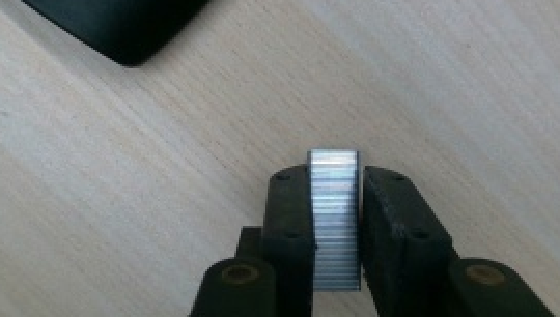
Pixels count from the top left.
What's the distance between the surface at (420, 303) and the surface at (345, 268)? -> About 2.3cm, straight-line.
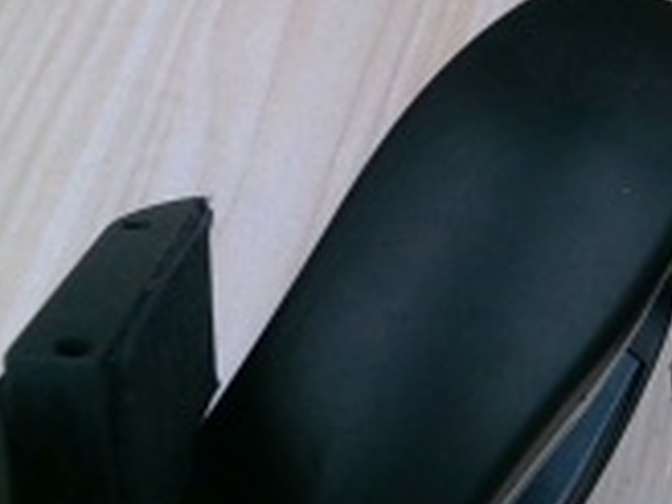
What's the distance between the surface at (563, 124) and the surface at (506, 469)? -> About 4.5cm, straight-line.
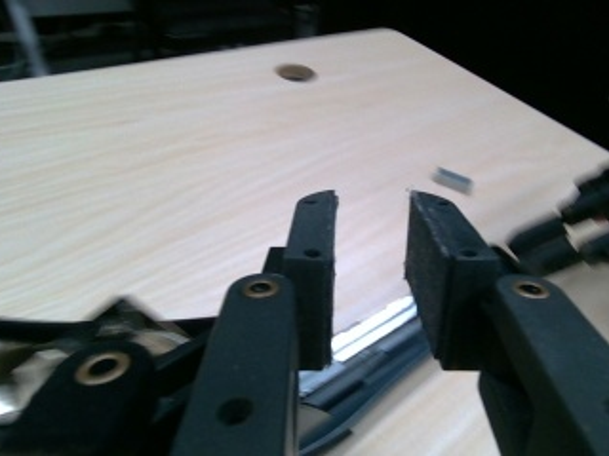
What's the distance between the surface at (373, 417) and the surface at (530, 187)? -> About 29.4cm, straight-line.
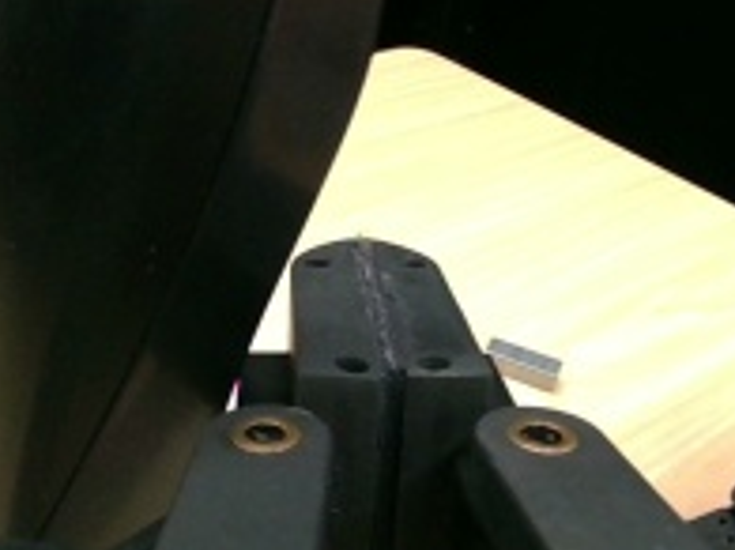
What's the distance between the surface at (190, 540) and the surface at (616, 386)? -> About 34.9cm, straight-line.
